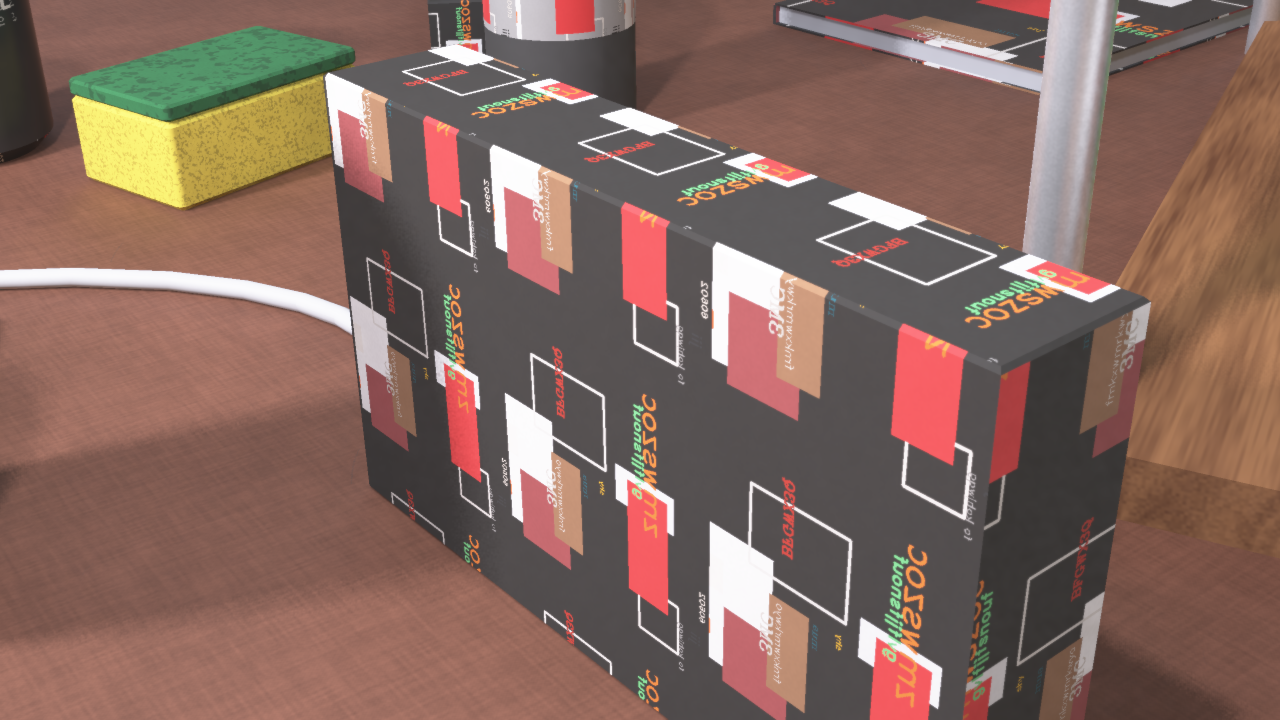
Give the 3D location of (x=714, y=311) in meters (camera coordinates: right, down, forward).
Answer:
(0.012, -0.008, 0.238)

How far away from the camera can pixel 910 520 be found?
218mm

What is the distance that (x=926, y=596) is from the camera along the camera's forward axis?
22.0 cm

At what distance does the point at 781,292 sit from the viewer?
0.737 ft

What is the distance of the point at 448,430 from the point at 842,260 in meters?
0.124

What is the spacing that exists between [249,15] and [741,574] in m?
0.593

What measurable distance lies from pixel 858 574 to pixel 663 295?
55mm

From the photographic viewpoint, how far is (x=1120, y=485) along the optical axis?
22.9cm

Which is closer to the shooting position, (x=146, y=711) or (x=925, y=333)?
(x=925, y=333)

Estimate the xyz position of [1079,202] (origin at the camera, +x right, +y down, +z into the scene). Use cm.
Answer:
(9.3, -3.3, 31.7)

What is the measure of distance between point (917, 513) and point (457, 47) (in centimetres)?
16.9

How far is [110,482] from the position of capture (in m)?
0.369

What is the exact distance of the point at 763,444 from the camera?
239 mm

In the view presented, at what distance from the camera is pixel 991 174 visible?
1.804ft

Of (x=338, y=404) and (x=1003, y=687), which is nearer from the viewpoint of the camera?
(x=1003, y=687)

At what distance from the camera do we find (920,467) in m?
0.213

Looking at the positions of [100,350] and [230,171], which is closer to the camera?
[100,350]
